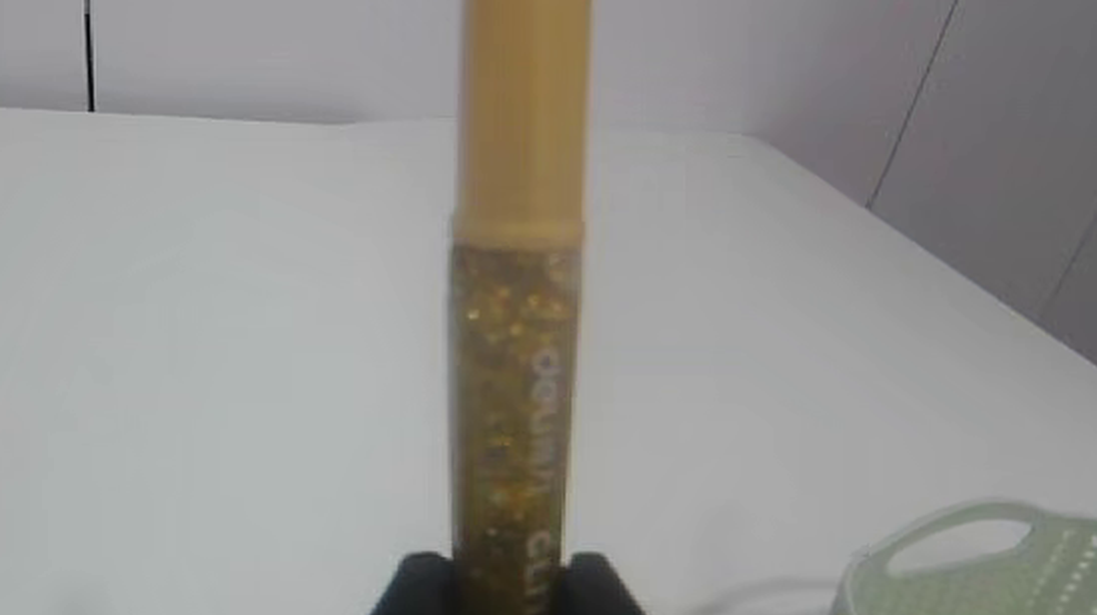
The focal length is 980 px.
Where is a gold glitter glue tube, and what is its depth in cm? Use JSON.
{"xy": [522, 96], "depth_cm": 9.1}
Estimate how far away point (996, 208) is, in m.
1.152
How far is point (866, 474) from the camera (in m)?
0.513
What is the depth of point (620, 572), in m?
0.417
